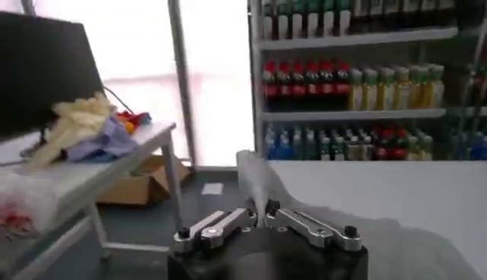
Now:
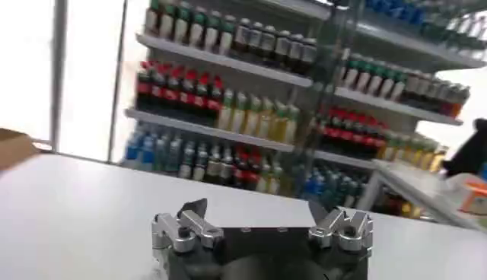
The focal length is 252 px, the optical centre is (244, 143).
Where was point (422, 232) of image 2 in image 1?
out of view
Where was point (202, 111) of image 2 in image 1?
[332, 97]
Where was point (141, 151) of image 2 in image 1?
[280, 150]
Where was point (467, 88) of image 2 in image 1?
out of view
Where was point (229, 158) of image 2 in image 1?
[368, 138]
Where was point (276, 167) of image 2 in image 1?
[424, 136]
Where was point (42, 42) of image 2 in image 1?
[170, 78]
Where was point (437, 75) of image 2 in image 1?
out of view
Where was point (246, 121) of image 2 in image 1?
[381, 95]
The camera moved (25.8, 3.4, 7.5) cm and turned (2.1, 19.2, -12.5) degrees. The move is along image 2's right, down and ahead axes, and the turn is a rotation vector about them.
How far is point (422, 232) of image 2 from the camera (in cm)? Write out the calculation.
Match in image 1: out of view, so can't triangulate
Depth by eye ≈ 62.6 cm
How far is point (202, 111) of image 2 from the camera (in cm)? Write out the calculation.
Match in image 1: (332, 97)
Lens distortion: small
Without the rotation = (332, 97) rotated by (-2.1, -19.2, 12.5) degrees = (251, 119)
Shift in x = 251 - 202 = 49 px
Pixels from centre = 251 - 244 = 7 px
Depth = (focal length * move right - pixels from centre * move ahead) / shift = (252 * 25.8 - 7 * 7.5) / 49 = (6501.6 - 52.5) / 49 = 6449.1 / 49 = 131.6 cm
